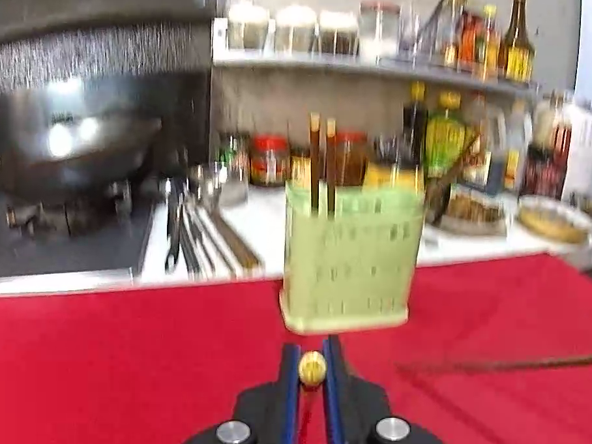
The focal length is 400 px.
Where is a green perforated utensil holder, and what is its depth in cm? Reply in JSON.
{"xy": [352, 261], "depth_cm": 39.4}
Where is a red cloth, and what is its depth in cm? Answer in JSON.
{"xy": [4, 393], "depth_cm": 28.1}
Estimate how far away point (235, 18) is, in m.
0.647
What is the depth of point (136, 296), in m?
0.448
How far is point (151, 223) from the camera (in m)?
0.651
